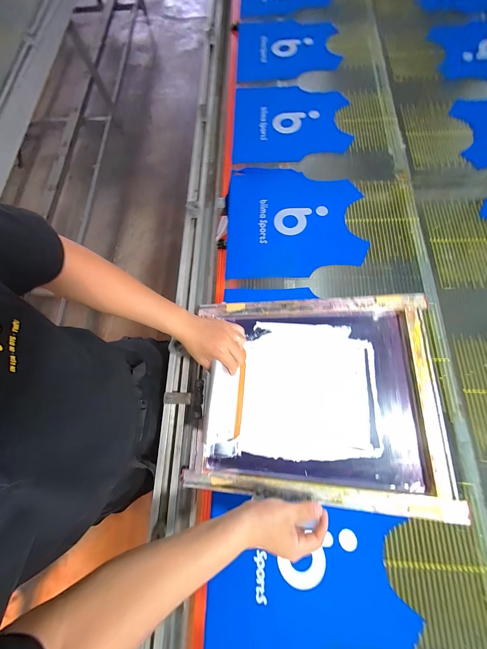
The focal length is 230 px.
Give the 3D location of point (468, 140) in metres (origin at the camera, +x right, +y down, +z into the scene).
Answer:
(0.731, -0.595, 0.748)

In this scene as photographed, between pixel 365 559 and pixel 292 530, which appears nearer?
pixel 292 530

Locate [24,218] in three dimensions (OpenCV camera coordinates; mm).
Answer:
(-262, -126, 276)

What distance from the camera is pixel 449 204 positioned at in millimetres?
698

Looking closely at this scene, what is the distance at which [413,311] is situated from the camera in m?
0.48

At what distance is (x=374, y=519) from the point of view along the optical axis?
0.46 m

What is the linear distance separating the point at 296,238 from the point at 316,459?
55.0cm

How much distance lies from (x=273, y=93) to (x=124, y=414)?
115.5 centimetres

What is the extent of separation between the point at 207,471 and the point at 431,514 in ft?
1.30

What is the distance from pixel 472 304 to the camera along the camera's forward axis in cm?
57.6

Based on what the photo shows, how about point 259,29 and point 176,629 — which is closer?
point 176,629

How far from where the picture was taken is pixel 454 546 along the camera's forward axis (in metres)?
0.44

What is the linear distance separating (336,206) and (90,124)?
78.72 inches

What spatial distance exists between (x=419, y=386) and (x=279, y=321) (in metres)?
0.31

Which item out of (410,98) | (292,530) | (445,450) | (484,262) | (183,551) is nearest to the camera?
(183,551)

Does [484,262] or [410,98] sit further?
[410,98]

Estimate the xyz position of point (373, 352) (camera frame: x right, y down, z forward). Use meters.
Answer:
(0.277, 0.059, 0.491)

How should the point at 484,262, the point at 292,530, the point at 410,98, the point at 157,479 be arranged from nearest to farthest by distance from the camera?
the point at 292,530 < the point at 157,479 < the point at 484,262 < the point at 410,98

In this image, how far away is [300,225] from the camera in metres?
0.67

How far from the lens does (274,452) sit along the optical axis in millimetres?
473

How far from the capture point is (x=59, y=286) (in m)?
0.33

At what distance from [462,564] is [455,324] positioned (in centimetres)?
48.6

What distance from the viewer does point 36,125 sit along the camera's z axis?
1756 millimetres
